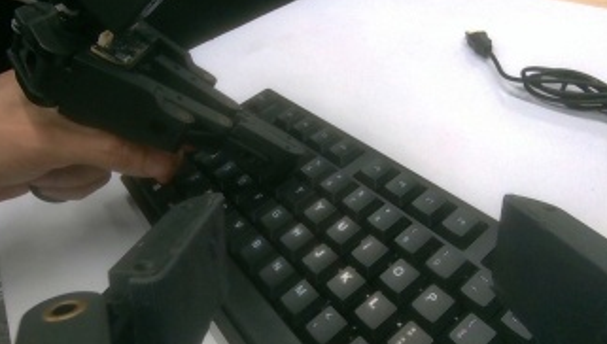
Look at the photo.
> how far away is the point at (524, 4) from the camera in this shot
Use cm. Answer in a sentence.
That's 38.8 cm.
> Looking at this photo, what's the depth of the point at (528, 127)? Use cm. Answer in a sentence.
It's roughly 26.1 cm from the lens.
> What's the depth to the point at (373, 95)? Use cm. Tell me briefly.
Looks like 32.4 cm.
